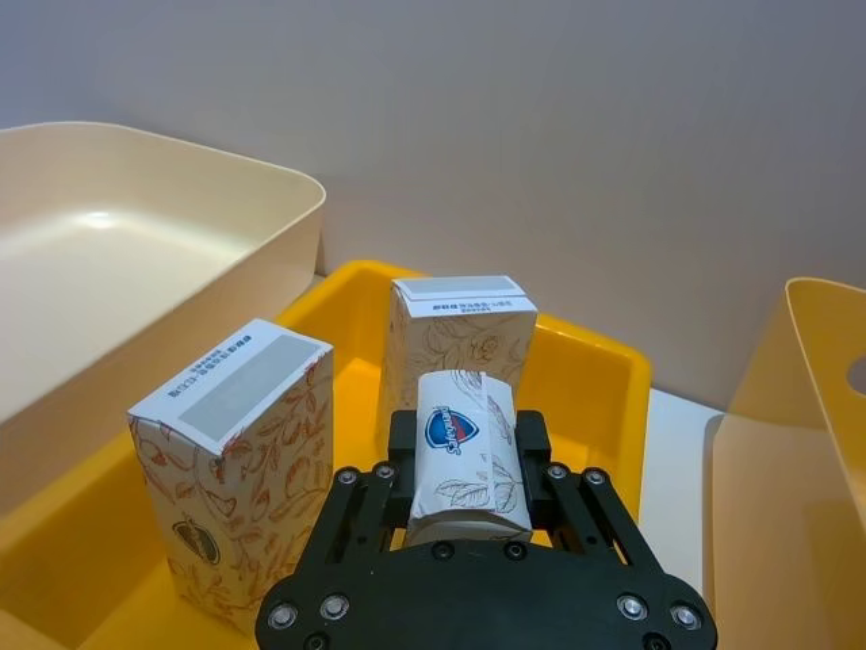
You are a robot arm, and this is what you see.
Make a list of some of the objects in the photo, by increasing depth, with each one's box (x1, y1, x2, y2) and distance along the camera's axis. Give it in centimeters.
- floral cardboard box: [129, 320, 333, 634]; 15.1 cm
- yellow plastic bin: [0, 261, 651, 650]; 17.5 cm
- yellow plastic bin: [706, 279, 866, 650]; 20.3 cm
- floral cardboard box: [376, 276, 537, 452]; 23.1 cm
- beige plastic bin: [0, 122, 325, 517]; 41.6 cm

